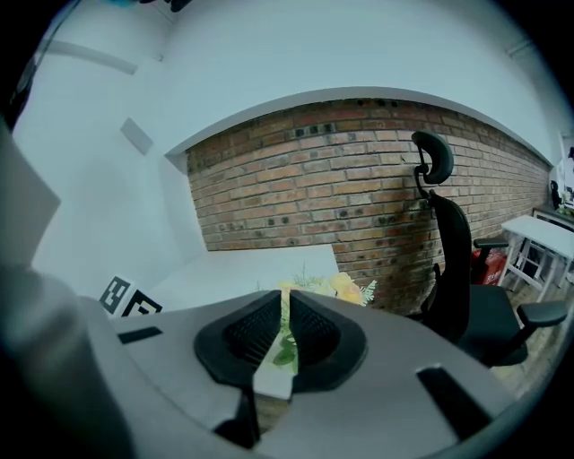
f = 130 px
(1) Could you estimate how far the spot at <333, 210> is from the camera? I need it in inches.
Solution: ~24.6 in
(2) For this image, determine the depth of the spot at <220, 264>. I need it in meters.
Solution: ~0.644 m
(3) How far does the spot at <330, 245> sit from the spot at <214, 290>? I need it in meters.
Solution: ~0.548 m
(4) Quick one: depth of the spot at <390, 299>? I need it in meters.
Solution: ~0.688 m
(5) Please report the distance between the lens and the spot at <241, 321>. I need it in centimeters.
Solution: ~6.3 cm
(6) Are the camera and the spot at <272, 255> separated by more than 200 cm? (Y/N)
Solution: N
